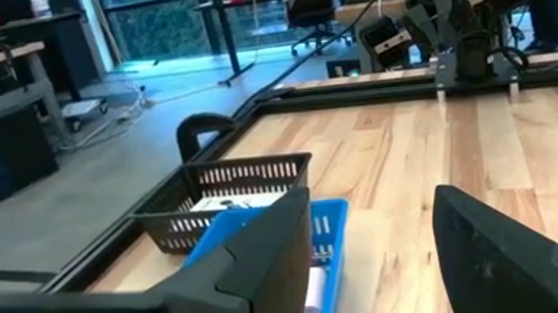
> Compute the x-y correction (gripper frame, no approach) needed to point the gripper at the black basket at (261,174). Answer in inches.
left: 3.7 in, down: 7.1 in
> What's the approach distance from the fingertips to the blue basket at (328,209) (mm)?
about 247 mm
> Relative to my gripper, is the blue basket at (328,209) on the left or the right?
left
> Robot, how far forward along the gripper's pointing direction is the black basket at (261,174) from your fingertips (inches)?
about 15.4 in
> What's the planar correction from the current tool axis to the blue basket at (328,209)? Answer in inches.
left: 0.6 in, down: 5.6 in
